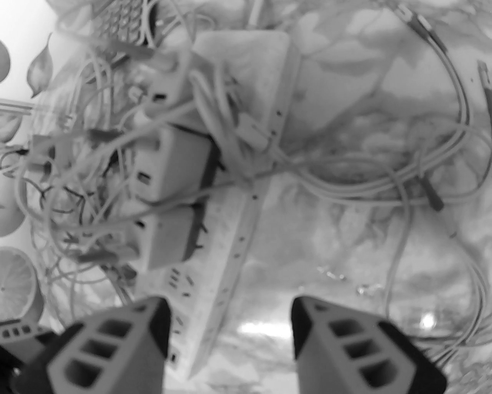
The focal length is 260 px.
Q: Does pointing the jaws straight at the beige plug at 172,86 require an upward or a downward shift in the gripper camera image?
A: For the fingers to point right at the beige plug at 172,86, the wrist-cam view says move up.
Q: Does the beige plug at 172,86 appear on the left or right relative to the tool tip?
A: Relative to the end effector, the beige plug at 172,86 falls on the left.
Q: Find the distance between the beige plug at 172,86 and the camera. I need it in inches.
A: From where the picture was taken, the beige plug at 172,86 is about 4.6 in away.
